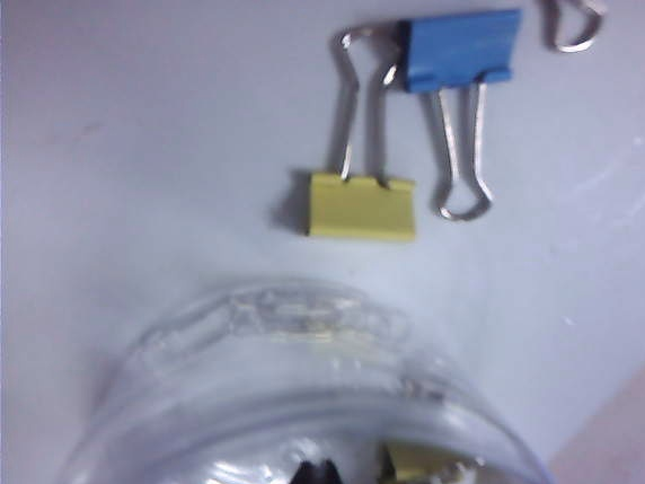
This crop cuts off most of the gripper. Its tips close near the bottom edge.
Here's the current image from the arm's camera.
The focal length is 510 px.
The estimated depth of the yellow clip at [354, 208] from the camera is 12 cm.
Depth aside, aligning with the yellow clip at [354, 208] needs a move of 1 cm right and 3 cm up.
